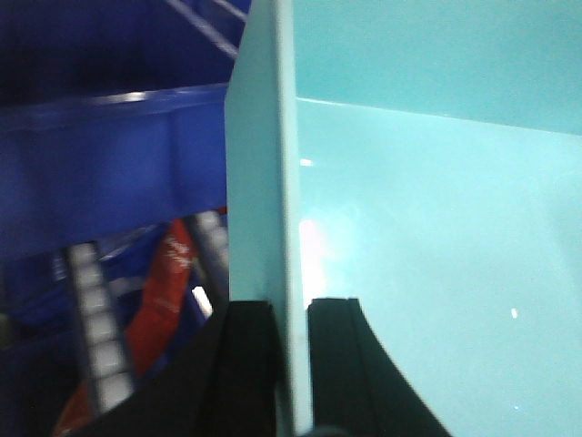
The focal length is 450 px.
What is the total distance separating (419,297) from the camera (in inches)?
8.37

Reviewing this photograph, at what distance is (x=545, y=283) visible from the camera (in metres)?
0.24

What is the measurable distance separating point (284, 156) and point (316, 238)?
0.10 meters

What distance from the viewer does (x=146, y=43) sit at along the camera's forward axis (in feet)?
2.63

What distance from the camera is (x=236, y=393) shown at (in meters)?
0.08

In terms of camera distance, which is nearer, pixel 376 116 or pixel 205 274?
pixel 376 116

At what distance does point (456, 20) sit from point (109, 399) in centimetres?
39.4

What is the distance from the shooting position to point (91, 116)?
405 mm

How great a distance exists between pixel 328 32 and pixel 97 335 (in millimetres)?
389

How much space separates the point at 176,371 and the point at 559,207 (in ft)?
0.84

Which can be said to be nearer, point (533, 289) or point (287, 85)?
point (287, 85)

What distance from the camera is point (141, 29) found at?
31.49 inches

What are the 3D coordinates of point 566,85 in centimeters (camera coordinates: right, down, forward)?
(16.7, -6.5, 25.9)

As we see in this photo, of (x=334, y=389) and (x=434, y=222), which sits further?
(x=434, y=222)

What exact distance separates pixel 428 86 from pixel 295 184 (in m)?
0.16

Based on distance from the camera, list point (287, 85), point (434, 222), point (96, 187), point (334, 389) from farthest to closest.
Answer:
point (96, 187) → point (434, 222) → point (287, 85) → point (334, 389)

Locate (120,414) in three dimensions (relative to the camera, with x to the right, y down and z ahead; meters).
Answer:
(-0.024, 0.033, 0.070)

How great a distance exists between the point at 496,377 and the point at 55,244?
1.431 feet

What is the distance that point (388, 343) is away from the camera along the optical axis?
0.20m

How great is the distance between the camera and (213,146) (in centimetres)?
50.3

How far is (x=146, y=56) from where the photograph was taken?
0.81 m

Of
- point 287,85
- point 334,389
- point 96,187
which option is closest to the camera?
point 334,389

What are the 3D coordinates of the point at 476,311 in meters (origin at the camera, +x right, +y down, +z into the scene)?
(0.097, 0.055, 0.220)
